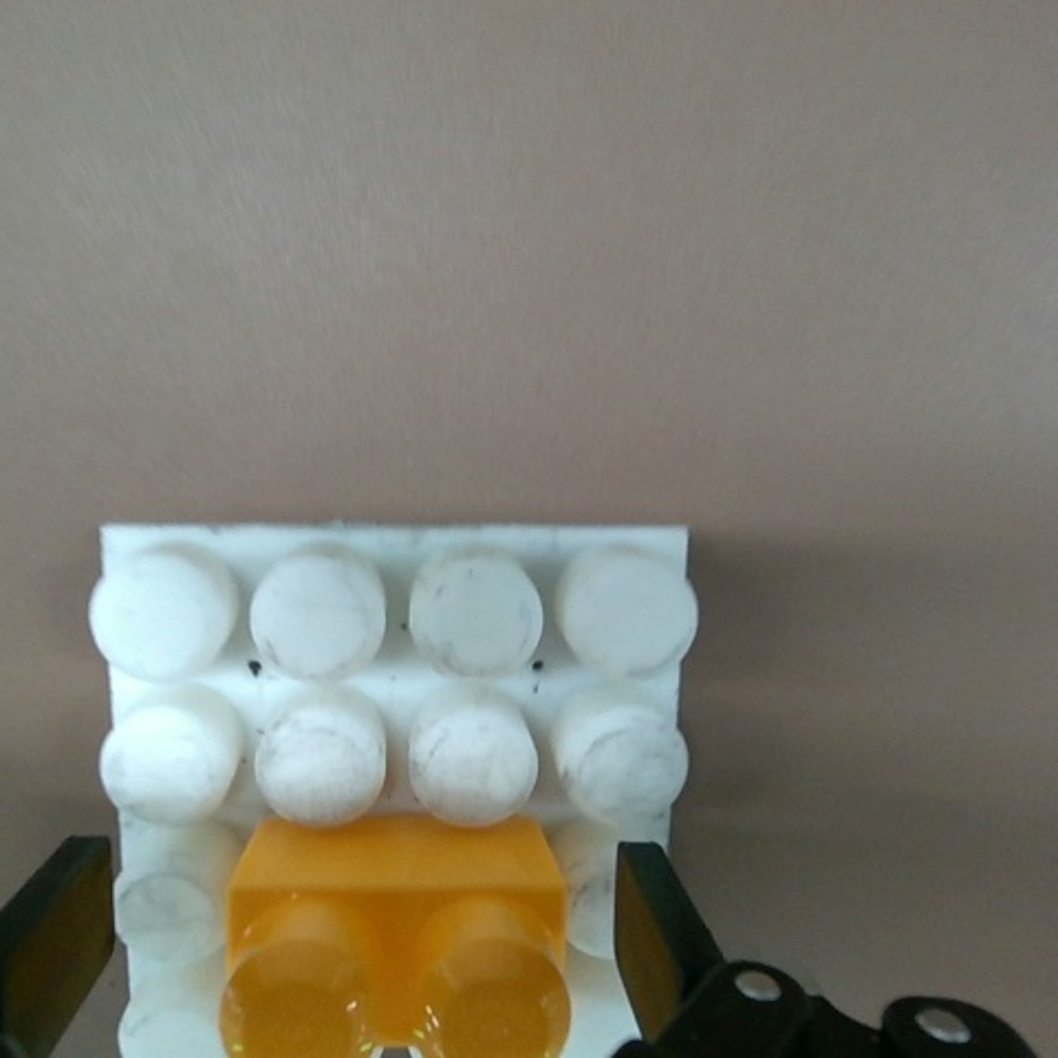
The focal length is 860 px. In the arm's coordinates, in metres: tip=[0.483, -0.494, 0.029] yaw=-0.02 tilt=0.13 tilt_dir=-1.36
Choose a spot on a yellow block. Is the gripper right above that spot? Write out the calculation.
Yellow block: pixel (397, 937)
Spot straight below the gripper: (367, 861)
Error right in the image ≈ 0.006 m
Error up in the image ≈ -0.009 m
Image right, in the arm's axes = (cos(yaw), sin(yaw)) = (cos(-0.02), sin(-0.02)) = (1.000, -0.020)
Image up, in the arm's axes = (-sin(yaw), cos(yaw)) = (0.020, 1.000)
Move = error right × image right + error up × image up = 0.006 × (1.000, -0.020) + (-0.009) × (0.020, 1.000) = (0.006, -0.009) m
Target = tip + move = (0.483, -0.494) + (0.006, -0.009) = (0.489, -0.503) m
Distance to move = √(0.006² + (-0.009)²) = 0.011 m
Lined up (within 0.02 m)? 0.011 < 0.02, so yes
